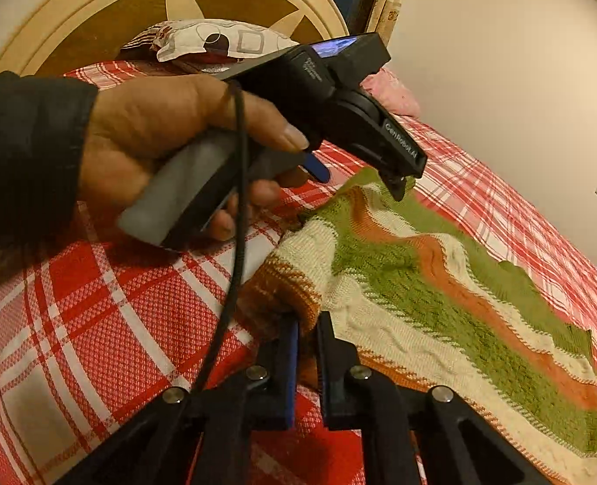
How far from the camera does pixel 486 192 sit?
0.543 metres

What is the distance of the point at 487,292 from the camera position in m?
0.196

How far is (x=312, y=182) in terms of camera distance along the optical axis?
0.269 meters

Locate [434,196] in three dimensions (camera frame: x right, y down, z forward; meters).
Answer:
(0.203, -0.070, 0.363)

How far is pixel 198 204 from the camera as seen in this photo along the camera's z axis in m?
0.125

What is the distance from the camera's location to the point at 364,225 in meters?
0.203

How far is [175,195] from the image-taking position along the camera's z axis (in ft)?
0.381

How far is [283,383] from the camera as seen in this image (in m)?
0.077

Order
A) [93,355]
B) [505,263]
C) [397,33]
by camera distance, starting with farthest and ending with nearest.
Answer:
1. [397,33]
2. [505,263]
3. [93,355]

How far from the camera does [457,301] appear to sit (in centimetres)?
17.0

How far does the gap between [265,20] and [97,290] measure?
3.829 feet

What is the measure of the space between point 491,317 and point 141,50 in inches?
39.48

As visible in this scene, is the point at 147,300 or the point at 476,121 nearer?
the point at 147,300

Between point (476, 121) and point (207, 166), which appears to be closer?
point (207, 166)

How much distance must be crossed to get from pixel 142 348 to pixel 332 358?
3.44 inches

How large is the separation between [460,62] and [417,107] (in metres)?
0.595

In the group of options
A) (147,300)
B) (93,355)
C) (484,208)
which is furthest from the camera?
(484,208)

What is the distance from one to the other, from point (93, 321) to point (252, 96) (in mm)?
136

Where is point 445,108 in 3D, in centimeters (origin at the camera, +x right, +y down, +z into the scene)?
(91.1, -84.5, 134.5)

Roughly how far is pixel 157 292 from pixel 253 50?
27.80 inches

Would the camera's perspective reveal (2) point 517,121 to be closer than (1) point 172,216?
No

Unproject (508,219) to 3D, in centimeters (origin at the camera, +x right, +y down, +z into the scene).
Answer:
(47.2, -5.5, 46.7)

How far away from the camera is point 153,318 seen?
11.6 centimetres
